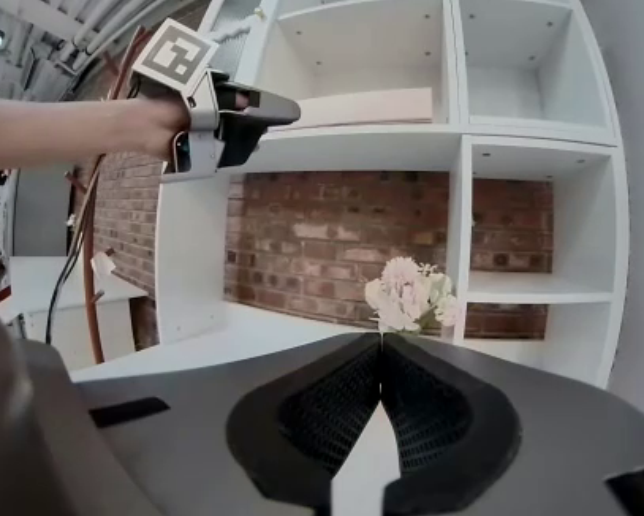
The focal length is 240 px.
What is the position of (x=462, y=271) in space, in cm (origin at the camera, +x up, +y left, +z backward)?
(-2.5, -20.3, -31.2)

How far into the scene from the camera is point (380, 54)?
0.48 metres

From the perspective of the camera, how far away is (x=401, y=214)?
0.63 m

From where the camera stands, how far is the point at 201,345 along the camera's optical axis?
0.75 metres

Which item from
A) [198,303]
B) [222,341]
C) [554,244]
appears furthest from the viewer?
[222,341]

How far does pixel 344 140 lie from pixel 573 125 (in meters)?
0.40

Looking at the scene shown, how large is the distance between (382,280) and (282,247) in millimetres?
489

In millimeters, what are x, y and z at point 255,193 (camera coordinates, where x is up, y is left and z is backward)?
(217, 237, -828)

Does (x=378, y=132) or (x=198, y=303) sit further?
(x=198, y=303)

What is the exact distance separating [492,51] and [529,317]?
0.74 meters

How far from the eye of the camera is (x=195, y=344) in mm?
730

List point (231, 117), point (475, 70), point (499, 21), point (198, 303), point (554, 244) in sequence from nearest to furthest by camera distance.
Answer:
point (231, 117) → point (499, 21) → point (554, 244) → point (475, 70) → point (198, 303)

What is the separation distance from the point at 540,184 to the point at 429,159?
0.37 metres

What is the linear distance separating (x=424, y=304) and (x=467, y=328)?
399 millimetres

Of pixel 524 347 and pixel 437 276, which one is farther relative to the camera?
pixel 524 347

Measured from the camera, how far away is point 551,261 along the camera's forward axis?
0.47 meters

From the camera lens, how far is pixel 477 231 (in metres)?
0.55

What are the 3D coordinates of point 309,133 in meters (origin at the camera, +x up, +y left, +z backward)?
(0.217, 0.029, -0.393)

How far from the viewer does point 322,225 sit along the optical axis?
73.4cm

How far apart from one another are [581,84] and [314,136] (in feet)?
1.78

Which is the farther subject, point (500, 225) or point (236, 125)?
point (500, 225)

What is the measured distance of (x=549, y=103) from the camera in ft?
1.09

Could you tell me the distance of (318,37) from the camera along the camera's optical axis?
45.7 cm
